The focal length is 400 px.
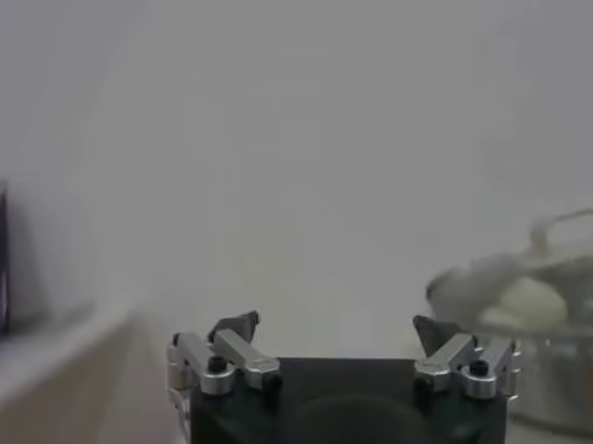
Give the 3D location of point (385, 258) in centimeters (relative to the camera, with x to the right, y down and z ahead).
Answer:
(15.8, 6.5, 69.3)

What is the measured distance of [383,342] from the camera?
700 millimetres

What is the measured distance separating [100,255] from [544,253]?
777 millimetres

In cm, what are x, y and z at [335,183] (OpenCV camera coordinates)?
(6.8, -6.6, 69.3)

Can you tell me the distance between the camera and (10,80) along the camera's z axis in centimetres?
72.4

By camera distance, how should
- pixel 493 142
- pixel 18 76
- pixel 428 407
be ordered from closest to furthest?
pixel 428 407, pixel 493 142, pixel 18 76

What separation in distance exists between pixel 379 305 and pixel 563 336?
0.45 metres

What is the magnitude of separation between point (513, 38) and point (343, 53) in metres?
0.28

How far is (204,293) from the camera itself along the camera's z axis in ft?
2.35

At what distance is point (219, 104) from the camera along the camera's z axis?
70.1 cm

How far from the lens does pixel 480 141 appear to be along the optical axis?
670 millimetres

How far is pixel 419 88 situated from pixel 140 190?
0.52m

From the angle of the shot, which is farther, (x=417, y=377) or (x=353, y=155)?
(x=353, y=155)

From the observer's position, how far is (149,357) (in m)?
0.73

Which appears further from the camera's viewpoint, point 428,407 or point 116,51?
point 116,51

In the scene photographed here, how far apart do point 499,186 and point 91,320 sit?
2.361ft

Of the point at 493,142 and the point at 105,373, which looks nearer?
the point at 493,142

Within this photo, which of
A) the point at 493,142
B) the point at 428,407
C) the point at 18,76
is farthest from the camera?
the point at 18,76

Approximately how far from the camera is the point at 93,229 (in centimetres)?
72.6

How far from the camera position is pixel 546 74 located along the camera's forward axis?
633mm

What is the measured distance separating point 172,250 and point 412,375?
2.033 feet

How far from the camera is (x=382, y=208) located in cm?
68.9

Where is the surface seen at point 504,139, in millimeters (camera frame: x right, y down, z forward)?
(358, -142, 661)
